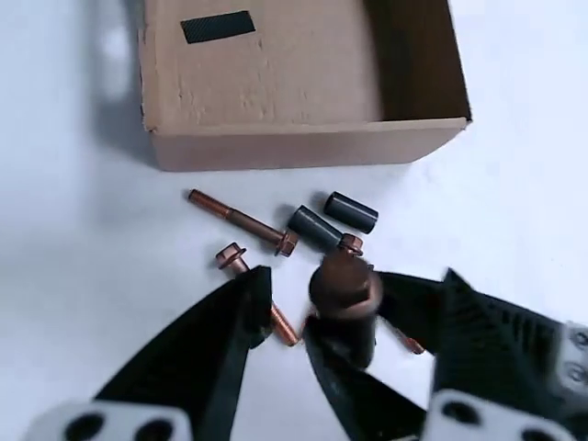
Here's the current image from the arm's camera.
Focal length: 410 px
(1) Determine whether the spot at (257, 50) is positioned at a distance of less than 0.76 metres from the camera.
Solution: Yes.
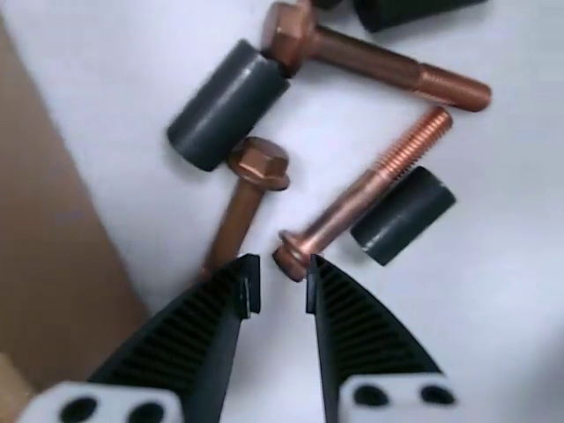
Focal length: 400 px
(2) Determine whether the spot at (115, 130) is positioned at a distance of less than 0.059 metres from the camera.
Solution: No.
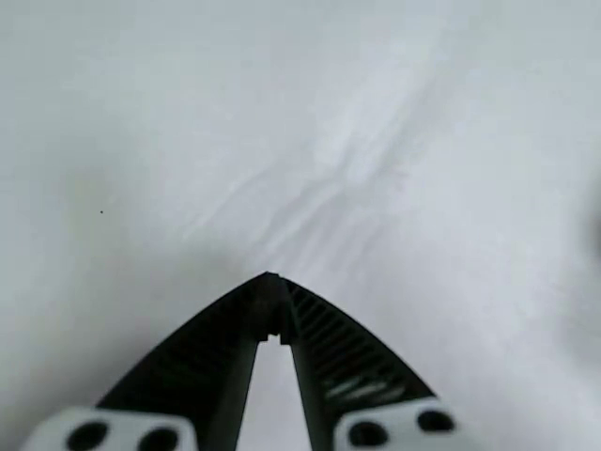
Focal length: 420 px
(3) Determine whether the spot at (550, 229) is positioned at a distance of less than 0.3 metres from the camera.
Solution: Yes.
